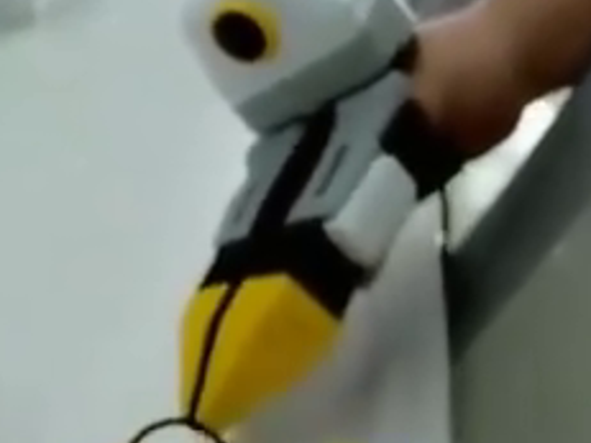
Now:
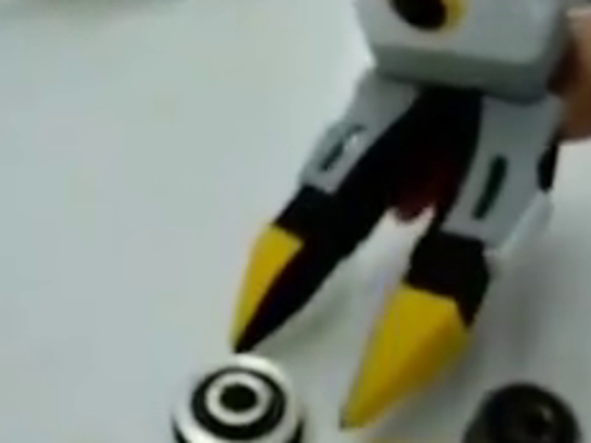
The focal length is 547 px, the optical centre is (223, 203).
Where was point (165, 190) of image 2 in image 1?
out of view
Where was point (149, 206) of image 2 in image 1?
out of view
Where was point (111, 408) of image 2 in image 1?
out of view
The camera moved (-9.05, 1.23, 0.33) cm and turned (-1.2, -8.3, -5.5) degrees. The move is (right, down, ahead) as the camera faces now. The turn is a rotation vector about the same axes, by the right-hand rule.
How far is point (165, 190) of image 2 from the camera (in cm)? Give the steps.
Match in image 1: out of view, so can't triangulate
Depth by eye ≈ 30.6 cm
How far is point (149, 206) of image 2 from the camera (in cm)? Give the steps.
Match in image 1: out of view, so can't triangulate
Depth by eye ≈ 29.5 cm
